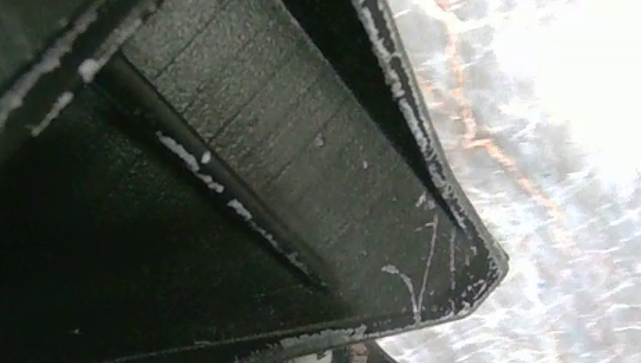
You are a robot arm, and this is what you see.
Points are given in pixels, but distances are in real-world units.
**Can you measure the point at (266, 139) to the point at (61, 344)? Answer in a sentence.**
The actual distance between the point at (266, 139) and the point at (61, 344) is close to 3.1 cm.

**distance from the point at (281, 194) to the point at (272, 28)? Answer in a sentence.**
A string stretched from the point at (281, 194) to the point at (272, 28) would measure 1.9 cm.

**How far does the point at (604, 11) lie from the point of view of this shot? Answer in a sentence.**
The point at (604, 11) lies at roughly 23.0 cm from the camera.

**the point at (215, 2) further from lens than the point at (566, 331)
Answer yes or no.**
no

